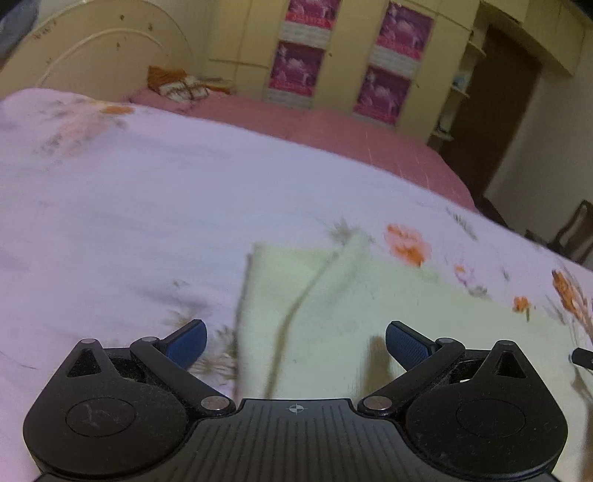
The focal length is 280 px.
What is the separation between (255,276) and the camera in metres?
0.162

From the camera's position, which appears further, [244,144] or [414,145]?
[414,145]

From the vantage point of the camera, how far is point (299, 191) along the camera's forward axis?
24.9 cm

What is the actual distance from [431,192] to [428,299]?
0.210m

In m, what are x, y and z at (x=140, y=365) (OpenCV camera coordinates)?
(-0.054, 0.036, 0.077)

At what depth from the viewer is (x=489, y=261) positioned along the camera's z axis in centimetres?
26.2

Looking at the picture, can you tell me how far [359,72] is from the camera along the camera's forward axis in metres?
1.829

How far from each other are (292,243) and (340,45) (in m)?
2.258

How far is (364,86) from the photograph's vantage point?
6.232 feet

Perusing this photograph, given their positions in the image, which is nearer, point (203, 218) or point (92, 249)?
point (92, 249)

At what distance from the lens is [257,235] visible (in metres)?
0.192

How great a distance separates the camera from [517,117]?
82.55 inches

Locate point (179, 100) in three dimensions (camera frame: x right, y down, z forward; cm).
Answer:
(-67.3, -87.6, 124.3)

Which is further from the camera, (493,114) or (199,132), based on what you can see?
(493,114)

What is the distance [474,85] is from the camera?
2.002m

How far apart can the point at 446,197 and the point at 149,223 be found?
3.899 ft

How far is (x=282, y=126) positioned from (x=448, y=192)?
857 mm

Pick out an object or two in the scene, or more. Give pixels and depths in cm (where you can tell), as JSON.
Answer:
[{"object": "pale yellow-green cloth", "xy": [334, 297], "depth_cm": 16.1}, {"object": "cream headboard", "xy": [93, 48]}, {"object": "dark doorway", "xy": [497, 111], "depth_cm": 212.4}, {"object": "floral bedspread", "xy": [148, 208], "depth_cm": 18.2}, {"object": "pink cover", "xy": [334, 126], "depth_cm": 138.0}]
